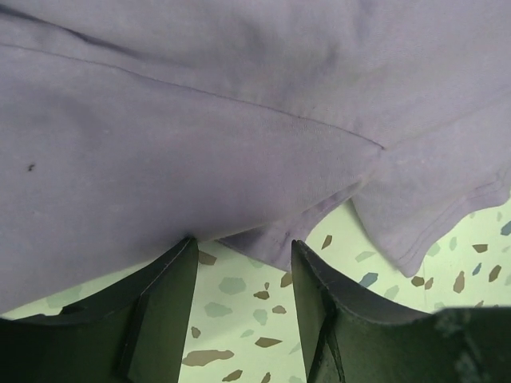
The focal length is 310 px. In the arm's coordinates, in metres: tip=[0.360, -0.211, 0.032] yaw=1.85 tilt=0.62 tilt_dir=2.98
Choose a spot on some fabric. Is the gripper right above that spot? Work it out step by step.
Fabric: pixel (162, 121)
Going straight down, the gripper lands at: (236, 232)
Gap right in the image ≈ -0.033 m
Gap up in the image ≈ 0.057 m
Image right, in the arm's axes = (cos(yaw), sin(yaw)) = (cos(1.85), sin(1.85)) = (-0.276, 0.961)
Image up, in the arm's axes = (-sin(yaw), cos(yaw)) = (-0.961, -0.276)
Move = gap right · image right + gap up · image up = -0.033 · (-0.276, 0.961) + 0.057 · (-0.961, -0.276) = (-0.046, -0.047) m
Goal = tip + move = (0.360, -0.211) + (-0.046, -0.047) = (0.314, -0.258) m
Distance to move = √((-0.046)² + (-0.047)²) = 0.066 m
Lined up (within 0.02 m)? 0.066 ≥ 0.02, so no
